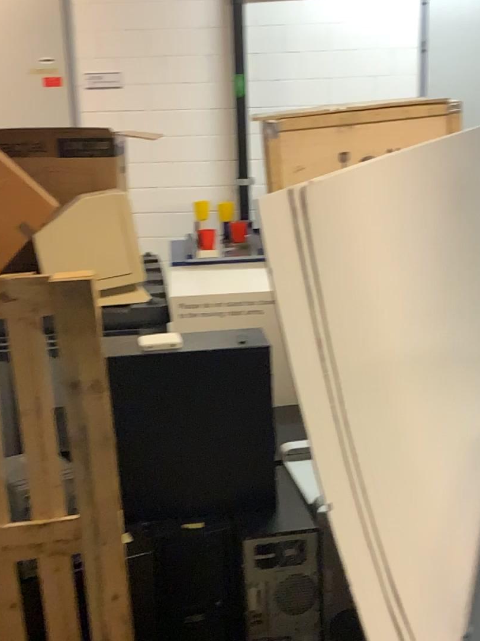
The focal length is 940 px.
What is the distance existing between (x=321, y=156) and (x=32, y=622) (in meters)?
2.15

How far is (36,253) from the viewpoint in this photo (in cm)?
345

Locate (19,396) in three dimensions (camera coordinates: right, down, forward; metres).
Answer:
(-0.48, 0.16, 2.06)

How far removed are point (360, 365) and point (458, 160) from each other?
1862 mm

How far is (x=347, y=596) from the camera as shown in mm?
2552

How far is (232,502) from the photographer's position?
2.51 meters

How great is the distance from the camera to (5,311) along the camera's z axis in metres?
1.98

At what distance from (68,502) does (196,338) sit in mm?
566

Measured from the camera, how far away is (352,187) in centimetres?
250

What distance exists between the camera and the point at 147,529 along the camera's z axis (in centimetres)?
244

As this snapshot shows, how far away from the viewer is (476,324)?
14.0 ft

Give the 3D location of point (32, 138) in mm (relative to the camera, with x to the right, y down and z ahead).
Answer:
(-852, -747, 3917)

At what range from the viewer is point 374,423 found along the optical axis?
2.46 metres

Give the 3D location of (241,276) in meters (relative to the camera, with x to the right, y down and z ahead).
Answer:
(0.01, -0.17, 3.63)

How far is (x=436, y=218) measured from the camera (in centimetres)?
354
